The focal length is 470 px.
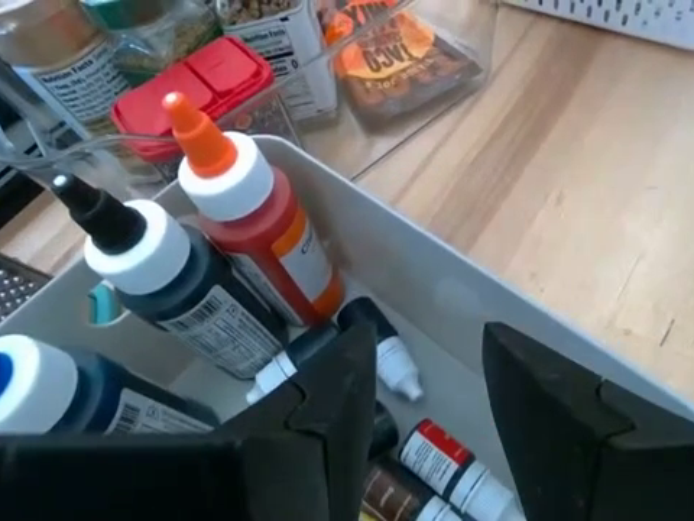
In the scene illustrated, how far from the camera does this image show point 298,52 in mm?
251

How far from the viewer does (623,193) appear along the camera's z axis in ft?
0.724

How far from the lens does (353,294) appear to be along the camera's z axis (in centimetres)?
22.5

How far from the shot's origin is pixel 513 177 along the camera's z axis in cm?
24.3

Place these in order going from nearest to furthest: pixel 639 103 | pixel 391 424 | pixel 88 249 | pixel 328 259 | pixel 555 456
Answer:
pixel 555 456, pixel 88 249, pixel 391 424, pixel 328 259, pixel 639 103

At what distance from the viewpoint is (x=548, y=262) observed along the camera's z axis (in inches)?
8.39

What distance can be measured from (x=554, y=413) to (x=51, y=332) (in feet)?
0.573

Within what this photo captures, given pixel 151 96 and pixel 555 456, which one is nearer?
pixel 555 456

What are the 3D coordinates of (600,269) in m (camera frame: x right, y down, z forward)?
(0.116, 0.004, 0.205)

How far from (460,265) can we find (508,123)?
162mm

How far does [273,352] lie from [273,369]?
0.040 ft

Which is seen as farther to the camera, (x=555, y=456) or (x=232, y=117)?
(x=232, y=117)

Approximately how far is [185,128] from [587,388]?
12.2 centimetres

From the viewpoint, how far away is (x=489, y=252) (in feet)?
0.734

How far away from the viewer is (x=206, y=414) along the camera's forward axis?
202 millimetres

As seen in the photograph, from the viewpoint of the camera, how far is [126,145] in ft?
0.642

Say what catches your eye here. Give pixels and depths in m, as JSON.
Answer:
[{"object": "small white tray", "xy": [531, 313], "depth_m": 0.122}]

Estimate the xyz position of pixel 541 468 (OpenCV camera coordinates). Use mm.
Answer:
(32, 34, 73)
